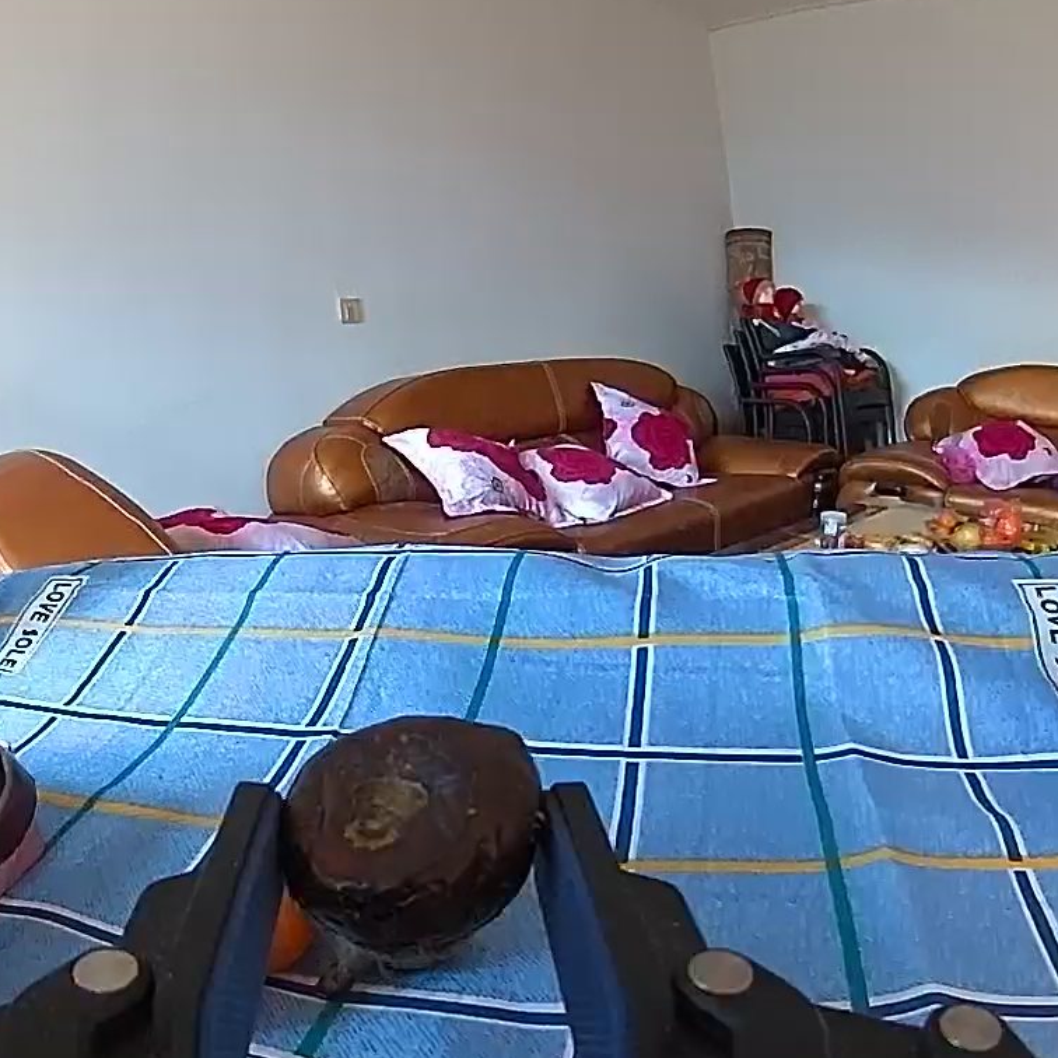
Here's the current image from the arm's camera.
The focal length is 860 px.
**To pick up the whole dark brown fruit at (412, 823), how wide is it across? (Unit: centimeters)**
3.2cm, roughly.

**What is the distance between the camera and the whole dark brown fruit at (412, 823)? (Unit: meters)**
Around 0.104m.

